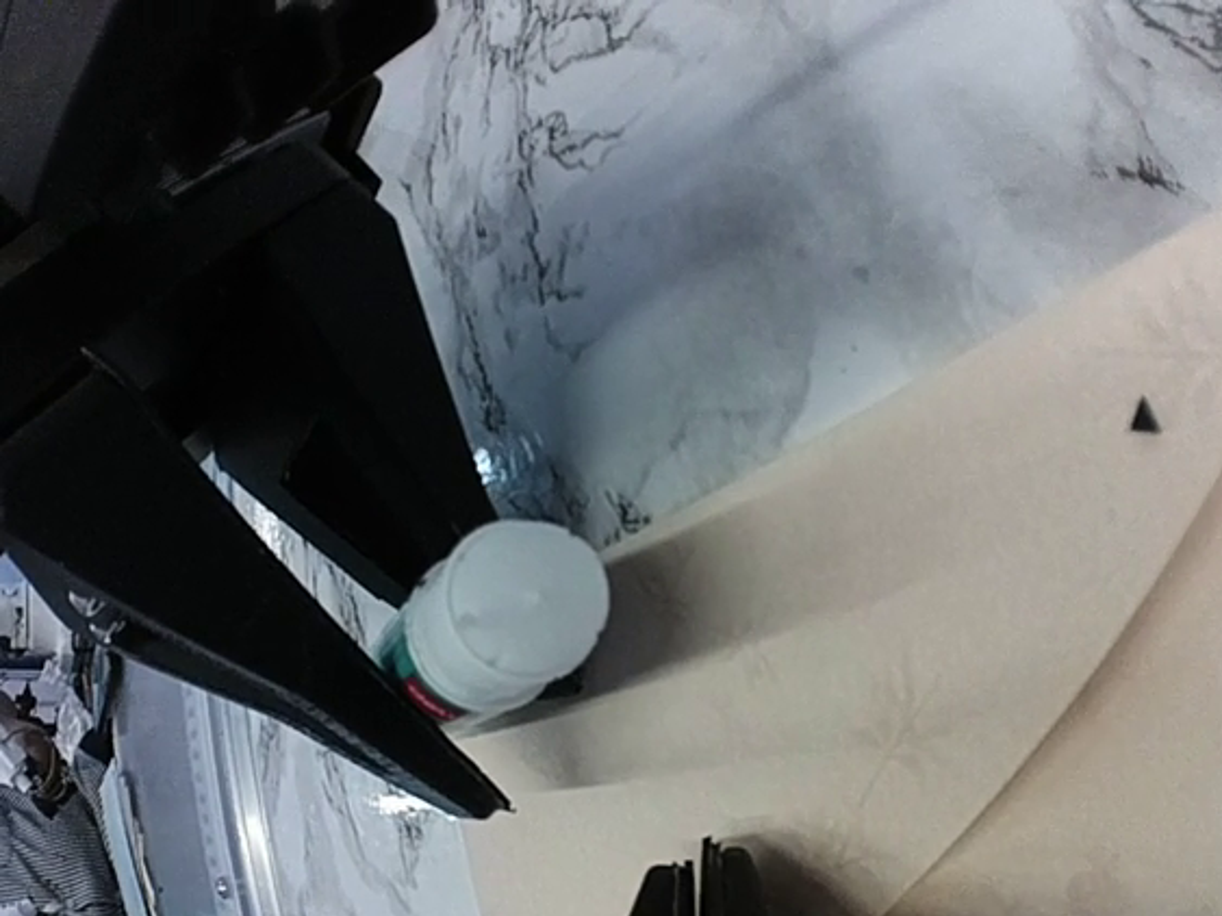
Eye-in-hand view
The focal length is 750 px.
The white cap seen at (508,617) width? Answer in m.
Answer: 0.017 m or so.
How far is it from the envelope seen at (1021,667) over to the white cap seen at (508,617)? Answer in m.
Answer: I get 0.055 m.
